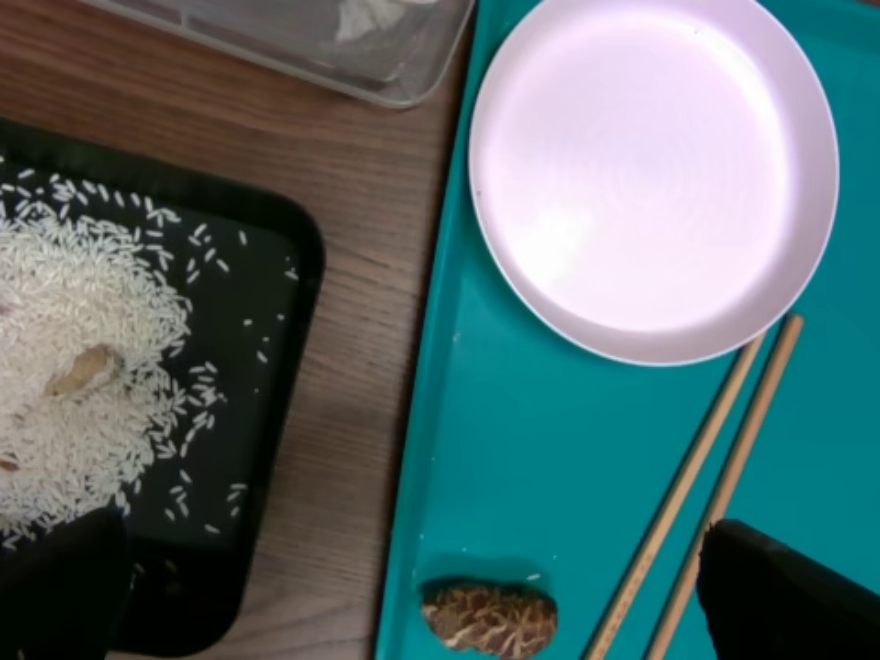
How far must the fingertips go to be at the black tray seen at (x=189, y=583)? Use a full sentence.
Answer: The black tray sits 0.212 m from the gripper's fingertips.
In which lateral direction, left or right, does the small brown scrap seen at (x=495, y=620) sit relative to the gripper? Use a full sentence.
Answer: From the hand's current position, the small brown scrap seen at (x=495, y=620) is to the right.
vertical offset of the white bowl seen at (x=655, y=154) from the tool axis in the gripper's frame? Use a full sentence.
Answer: Relative to where the jaws point in the wrist view, the white bowl is 0.022 m up.
Up or down relative to the camera picture to get the arm pointing at the small brown scrap seen at (x=495, y=620)? Use a full sentence.
Answer: As shown by the wrist cam, the gripper reaches the small brown scrap seen at (x=495, y=620) in aim by moving down.
How far do the fingertips need to slide left or right to match up with the white bowl? Use a full sentence.
Answer: With respect to the gripper tips, the lateral displacement of the white bowl is 0.118 m to the right.
How much more must the gripper move forward for its fingers to be level with the small brown scrap seen at (x=495, y=620)? Use a full sentence.
Answer: The approach-axis offset between the TCP and the small brown scrap seen at (x=495, y=620) is 0.109 m.
